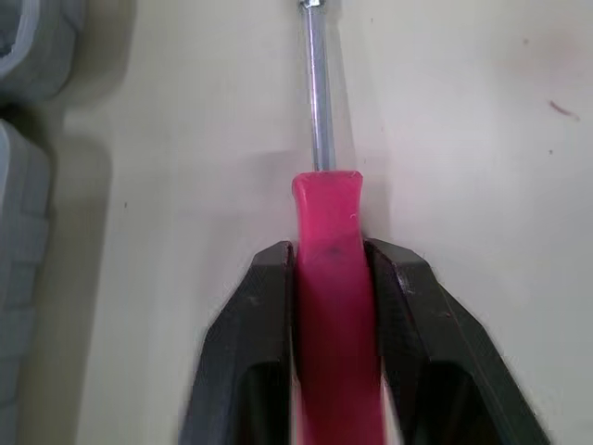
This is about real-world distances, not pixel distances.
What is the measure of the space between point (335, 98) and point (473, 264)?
0.062 meters

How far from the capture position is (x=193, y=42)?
0.115m

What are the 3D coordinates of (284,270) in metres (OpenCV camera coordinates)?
(-0.003, 0.010, 0.078)

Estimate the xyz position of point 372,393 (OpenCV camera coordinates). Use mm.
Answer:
(17, 38, 80)

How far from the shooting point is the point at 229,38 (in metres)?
0.114

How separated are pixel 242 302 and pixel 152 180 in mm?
61

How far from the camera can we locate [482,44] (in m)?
0.108

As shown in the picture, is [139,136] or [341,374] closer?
[341,374]

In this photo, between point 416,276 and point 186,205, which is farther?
point 186,205

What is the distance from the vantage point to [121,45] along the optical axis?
0.117m

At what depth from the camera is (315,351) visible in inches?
3.16

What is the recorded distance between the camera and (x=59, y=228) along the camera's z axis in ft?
0.361

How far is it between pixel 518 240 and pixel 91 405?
0.129 metres

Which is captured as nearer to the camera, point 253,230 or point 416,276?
point 416,276

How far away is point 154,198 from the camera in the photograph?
0.359 feet

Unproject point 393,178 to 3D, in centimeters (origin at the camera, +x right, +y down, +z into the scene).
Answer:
(2.8, -1.4, 10.5)

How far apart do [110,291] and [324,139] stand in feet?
0.253

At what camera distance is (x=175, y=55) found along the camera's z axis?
11.5 centimetres

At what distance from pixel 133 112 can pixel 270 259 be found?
70mm

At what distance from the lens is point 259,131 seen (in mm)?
109

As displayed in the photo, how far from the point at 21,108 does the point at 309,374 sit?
123 mm
